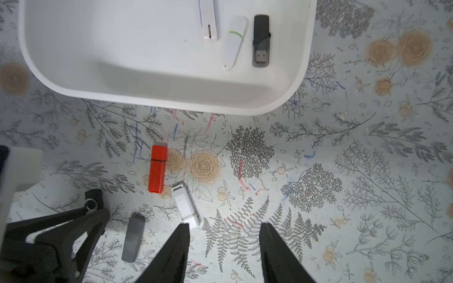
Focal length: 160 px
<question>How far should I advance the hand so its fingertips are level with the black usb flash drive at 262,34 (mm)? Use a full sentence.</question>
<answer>Looking down the gripper's axis, the fingertips are behind the black usb flash drive at 262,34 by 154 mm.</answer>
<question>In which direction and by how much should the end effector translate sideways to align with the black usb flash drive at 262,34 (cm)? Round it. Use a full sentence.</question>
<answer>In the left-right direction, the black usb flash drive at 262,34 is displaced from the claw by 4 cm right.</answer>
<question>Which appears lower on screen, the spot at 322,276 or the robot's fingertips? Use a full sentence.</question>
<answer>In the frame, the spot at 322,276 appears lower than the robot's fingertips.</answer>
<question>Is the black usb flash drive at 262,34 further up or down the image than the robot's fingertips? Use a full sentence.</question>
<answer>The black usb flash drive at 262,34 is further up in the image.</answer>
